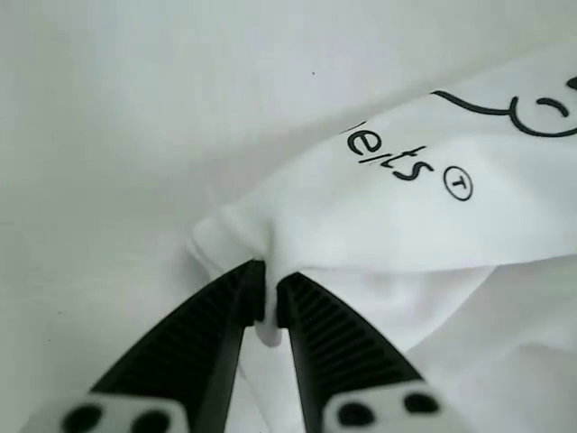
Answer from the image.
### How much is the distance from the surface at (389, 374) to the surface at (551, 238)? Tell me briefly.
Roughly 12.1 cm in a straight line.

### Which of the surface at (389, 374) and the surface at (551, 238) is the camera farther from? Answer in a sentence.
My answer is the surface at (551, 238).

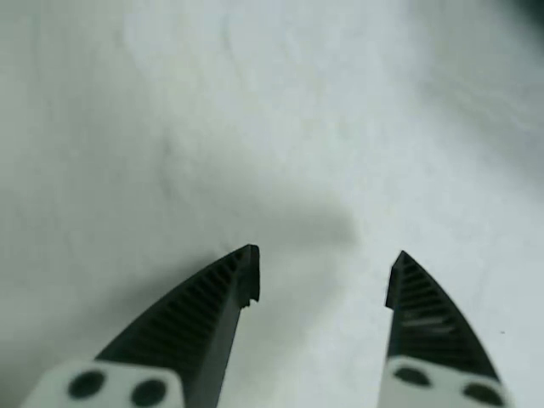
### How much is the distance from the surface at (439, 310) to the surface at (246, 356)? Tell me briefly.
Roughly 6.8 cm in a straight line.

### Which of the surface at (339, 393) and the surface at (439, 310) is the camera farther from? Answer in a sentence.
My answer is the surface at (339, 393).

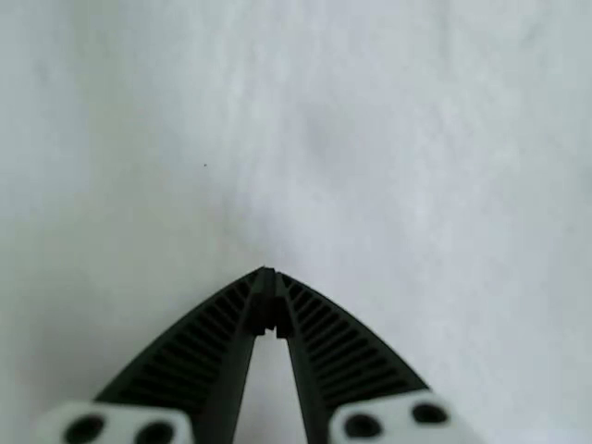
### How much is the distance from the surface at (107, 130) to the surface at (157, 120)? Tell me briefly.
Roughly 2.0 cm in a straight line.

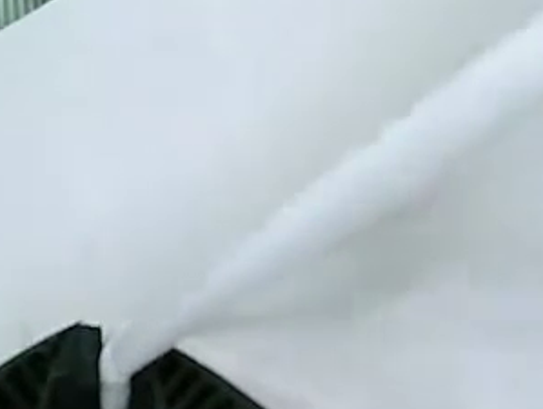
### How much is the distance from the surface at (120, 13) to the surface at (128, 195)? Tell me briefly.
Roughly 11.9 cm in a straight line.

